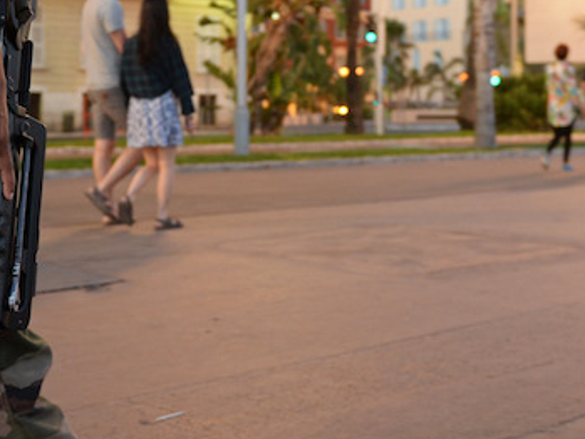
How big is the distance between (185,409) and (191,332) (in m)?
1.23

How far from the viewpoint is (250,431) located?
3.46 meters

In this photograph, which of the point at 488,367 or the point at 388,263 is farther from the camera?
the point at 388,263

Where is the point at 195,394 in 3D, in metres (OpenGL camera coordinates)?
(-0.32, -0.57, -3.88)

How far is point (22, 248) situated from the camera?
2358 mm

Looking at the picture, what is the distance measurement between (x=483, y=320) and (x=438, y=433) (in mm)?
1791

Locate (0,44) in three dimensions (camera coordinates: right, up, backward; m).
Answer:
(-0.57, 0.34, -2.33)

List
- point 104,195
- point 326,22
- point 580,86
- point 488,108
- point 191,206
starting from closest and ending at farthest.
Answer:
point 104,195 → point 191,206 → point 580,86 → point 488,108 → point 326,22

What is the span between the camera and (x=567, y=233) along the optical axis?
8.55 m

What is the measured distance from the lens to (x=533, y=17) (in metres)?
42.0

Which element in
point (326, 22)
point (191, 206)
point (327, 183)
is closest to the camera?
point (191, 206)

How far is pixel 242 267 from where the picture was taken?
22.2ft

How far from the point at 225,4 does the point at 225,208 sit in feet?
96.5

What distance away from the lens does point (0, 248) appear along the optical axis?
2296 mm

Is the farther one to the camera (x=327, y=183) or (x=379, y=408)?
(x=327, y=183)

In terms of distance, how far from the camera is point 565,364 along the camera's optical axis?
14.4ft

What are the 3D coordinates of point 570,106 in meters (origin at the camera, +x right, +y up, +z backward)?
(3.75, 1.53, -16.48)

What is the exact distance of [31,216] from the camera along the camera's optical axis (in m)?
2.42

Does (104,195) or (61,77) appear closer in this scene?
(104,195)

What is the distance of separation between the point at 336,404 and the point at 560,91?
532 inches

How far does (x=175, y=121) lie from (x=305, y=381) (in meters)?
4.69

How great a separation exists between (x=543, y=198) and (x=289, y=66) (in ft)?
72.4

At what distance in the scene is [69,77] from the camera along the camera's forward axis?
36.9 meters
